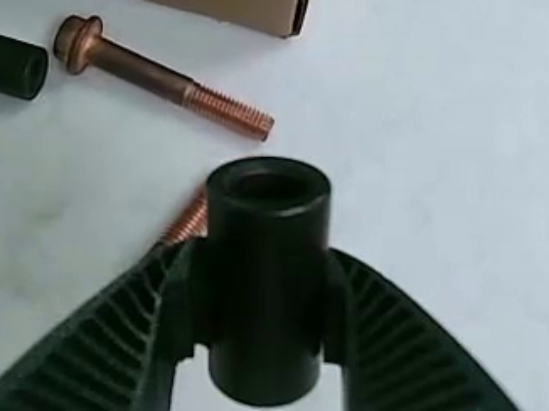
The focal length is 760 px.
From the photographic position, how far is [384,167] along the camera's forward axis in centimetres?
25.1

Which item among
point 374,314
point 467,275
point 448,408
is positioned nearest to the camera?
point 448,408

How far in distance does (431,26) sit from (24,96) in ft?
0.466

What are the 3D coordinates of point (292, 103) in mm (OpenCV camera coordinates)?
(6, -35, 256)

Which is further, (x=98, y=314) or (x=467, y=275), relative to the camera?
(x=467, y=275)

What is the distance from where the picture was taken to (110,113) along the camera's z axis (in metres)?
0.251

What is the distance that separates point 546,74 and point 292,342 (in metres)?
0.177

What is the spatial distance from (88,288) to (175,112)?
64mm

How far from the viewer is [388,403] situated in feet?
0.314

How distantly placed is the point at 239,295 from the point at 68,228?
126 millimetres

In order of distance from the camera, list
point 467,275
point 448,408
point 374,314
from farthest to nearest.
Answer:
point 467,275
point 374,314
point 448,408

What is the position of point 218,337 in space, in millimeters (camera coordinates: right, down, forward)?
(-10, 23, 134)

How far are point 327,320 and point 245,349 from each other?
15 mm

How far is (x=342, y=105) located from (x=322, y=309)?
13.6 centimetres

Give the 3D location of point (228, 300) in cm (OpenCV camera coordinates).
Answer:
(-0.8, 1.6, 12.8)

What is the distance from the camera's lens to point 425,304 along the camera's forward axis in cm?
23.8

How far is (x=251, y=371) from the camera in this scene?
0.133 m

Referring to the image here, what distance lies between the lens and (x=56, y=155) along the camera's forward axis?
24.5 centimetres

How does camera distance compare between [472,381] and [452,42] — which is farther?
[452,42]

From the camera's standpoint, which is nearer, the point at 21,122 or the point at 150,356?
the point at 150,356

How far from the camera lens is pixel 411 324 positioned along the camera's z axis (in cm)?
11.2

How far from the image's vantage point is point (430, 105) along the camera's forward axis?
259 mm

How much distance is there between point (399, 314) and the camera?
114 mm
